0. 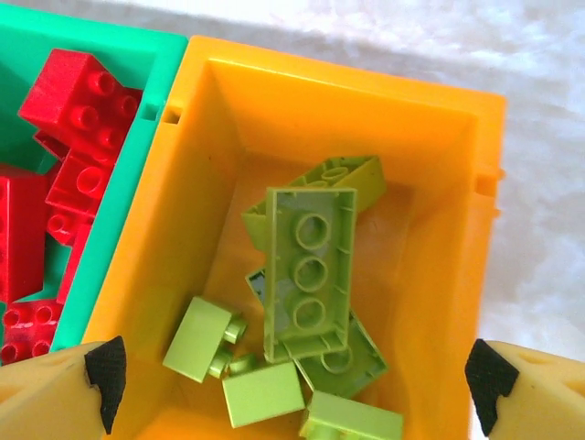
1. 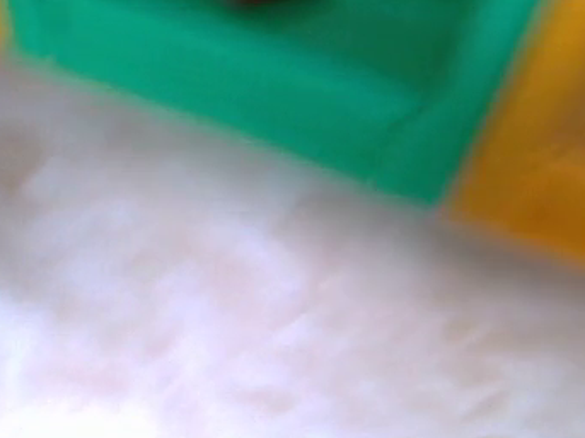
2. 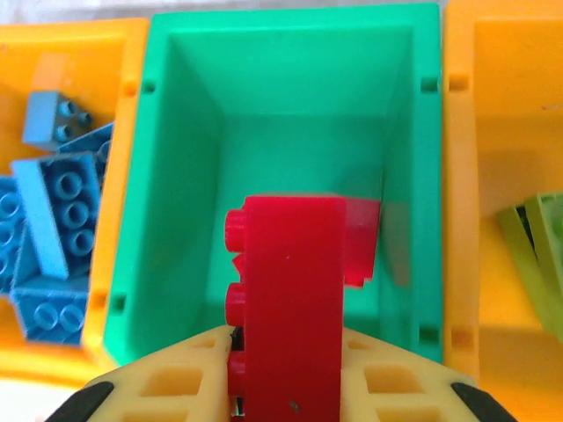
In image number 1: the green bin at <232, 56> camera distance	15.5 cm
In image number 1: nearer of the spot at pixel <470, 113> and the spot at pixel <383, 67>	the spot at pixel <470, 113>
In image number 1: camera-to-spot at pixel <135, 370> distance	20.0 cm
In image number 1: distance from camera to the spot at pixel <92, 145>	20.6 cm
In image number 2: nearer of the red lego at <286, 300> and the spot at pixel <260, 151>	the red lego at <286, 300>
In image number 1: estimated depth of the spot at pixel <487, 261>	19.0 cm
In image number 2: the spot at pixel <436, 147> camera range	12.2 cm
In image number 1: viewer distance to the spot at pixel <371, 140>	15.7 cm
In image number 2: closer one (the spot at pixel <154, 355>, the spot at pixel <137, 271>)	the spot at pixel <154, 355>
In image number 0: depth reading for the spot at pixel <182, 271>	15.8 cm
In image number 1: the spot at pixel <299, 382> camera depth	19.4 cm
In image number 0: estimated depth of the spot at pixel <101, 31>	14.3 cm
